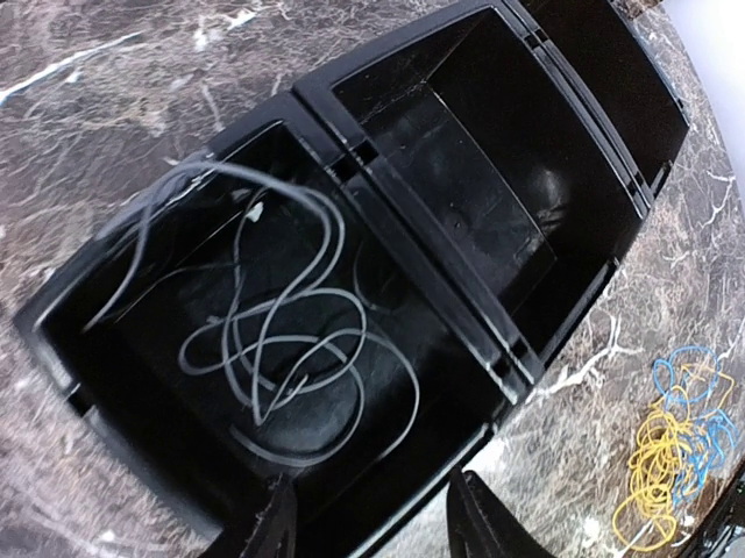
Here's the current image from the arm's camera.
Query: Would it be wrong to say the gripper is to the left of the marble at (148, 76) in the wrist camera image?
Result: Yes.
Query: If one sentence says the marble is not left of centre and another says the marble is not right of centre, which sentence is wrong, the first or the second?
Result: The first.
